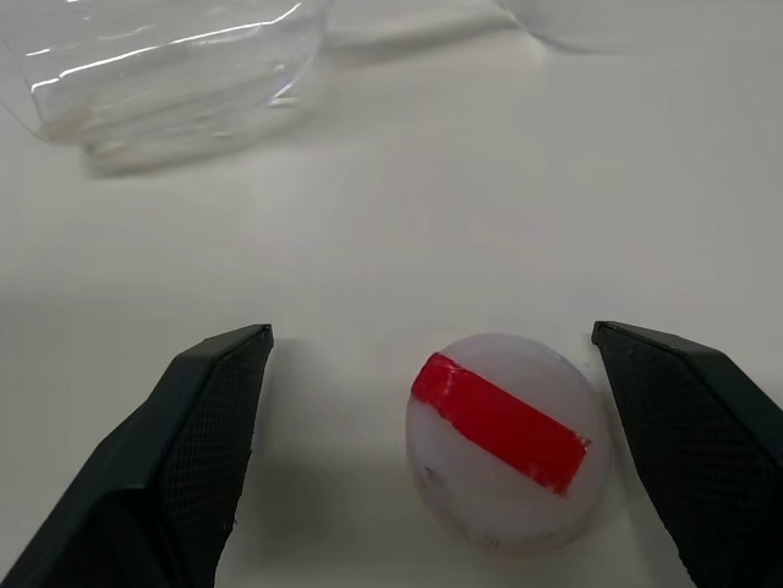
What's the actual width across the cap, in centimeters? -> Maybe 3.5 cm.
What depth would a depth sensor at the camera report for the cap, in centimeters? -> Depth: 8.0 cm.
